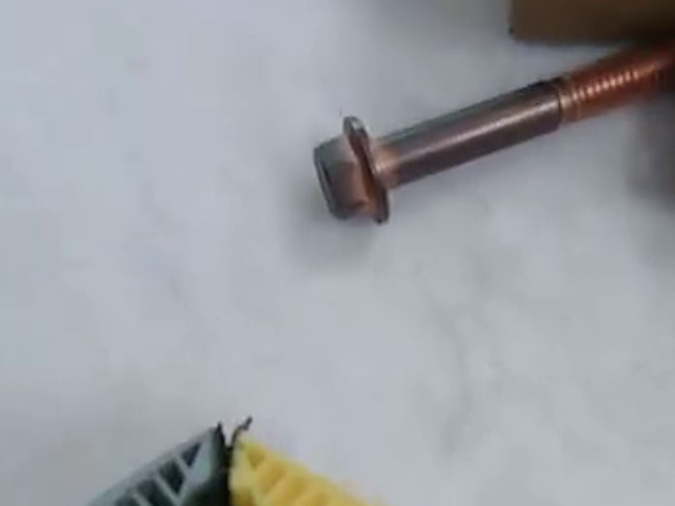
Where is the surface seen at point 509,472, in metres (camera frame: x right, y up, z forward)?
(0.033, -0.042, 0.169)

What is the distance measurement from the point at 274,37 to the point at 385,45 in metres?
0.03

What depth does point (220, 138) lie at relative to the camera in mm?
210

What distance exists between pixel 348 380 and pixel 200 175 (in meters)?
0.06

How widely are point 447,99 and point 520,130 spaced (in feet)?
0.07

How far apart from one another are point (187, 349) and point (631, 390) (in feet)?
0.30

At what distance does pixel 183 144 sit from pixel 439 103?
0.201 ft

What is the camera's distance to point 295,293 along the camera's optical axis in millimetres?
192

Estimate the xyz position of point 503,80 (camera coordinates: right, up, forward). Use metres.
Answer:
(0.037, 0.038, 0.200)

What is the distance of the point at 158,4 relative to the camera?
8.97 inches

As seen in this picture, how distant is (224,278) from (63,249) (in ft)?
0.14

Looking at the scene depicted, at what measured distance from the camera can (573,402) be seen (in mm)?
172

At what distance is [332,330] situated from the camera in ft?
0.61

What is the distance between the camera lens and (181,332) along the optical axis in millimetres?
193

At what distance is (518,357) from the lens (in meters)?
0.18

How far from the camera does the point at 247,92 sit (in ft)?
0.70

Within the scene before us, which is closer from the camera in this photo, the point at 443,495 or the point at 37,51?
the point at 443,495

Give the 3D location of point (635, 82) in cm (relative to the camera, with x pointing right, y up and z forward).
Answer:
(6.2, 3.5, 19.0)

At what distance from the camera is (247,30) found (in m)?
0.22
